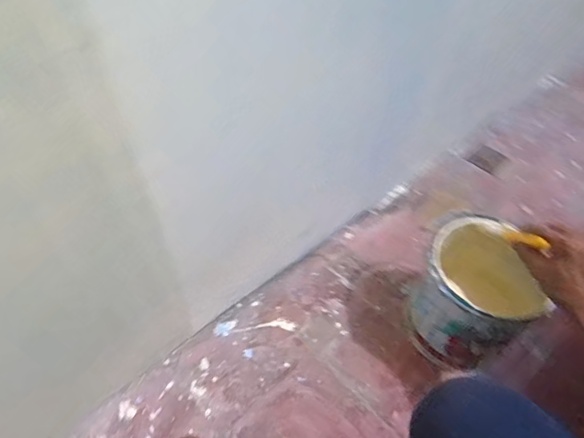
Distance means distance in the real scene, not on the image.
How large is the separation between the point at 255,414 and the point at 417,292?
319 millimetres

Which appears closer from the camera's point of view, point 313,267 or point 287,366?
point 287,366

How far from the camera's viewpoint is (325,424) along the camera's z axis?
704 mm

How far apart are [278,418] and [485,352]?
32.6 centimetres

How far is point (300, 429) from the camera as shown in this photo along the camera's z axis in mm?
697

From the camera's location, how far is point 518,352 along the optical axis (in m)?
0.793

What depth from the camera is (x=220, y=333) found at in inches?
31.13

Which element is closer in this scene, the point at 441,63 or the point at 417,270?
the point at 417,270

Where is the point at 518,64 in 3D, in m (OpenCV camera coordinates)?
(0.612, -0.418, 1.262)

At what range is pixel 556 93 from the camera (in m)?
1.255

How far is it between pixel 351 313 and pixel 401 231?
228mm

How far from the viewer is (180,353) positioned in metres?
0.764

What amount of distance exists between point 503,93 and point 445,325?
683mm

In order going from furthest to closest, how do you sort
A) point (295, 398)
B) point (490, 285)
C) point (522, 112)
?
point (522, 112) → point (490, 285) → point (295, 398)

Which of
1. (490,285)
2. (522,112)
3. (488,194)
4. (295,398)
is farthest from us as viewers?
(522,112)

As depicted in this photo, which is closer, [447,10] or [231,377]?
[231,377]

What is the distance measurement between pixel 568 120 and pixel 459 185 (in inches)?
16.41

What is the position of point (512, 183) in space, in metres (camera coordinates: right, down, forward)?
(0.491, -0.080, 1.048)

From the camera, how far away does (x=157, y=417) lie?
27.54 inches

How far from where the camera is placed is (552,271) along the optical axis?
1.846 feet

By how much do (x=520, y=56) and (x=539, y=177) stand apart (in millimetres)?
375

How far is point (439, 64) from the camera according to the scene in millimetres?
1067

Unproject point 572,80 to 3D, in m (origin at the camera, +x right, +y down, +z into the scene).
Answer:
(0.770, -0.383, 1.292)
